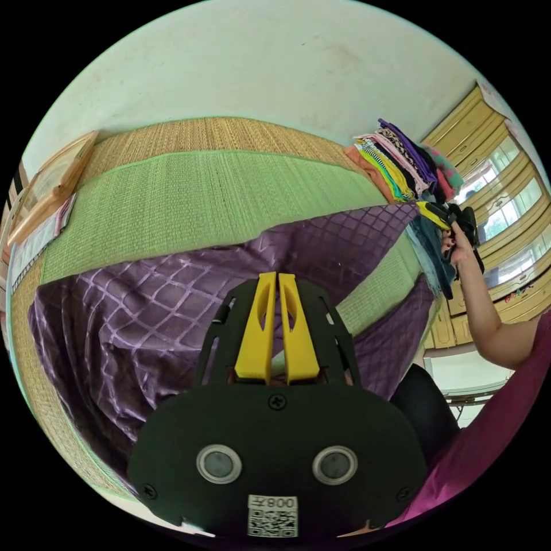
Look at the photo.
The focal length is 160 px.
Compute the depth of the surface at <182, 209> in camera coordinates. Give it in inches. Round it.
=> 13 in
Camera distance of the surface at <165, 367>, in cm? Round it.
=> 21 cm
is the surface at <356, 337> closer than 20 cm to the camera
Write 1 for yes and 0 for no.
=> 0
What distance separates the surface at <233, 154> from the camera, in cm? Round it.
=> 44 cm
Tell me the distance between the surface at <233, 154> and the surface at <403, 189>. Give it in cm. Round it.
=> 90 cm
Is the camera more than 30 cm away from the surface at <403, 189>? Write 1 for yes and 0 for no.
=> 1
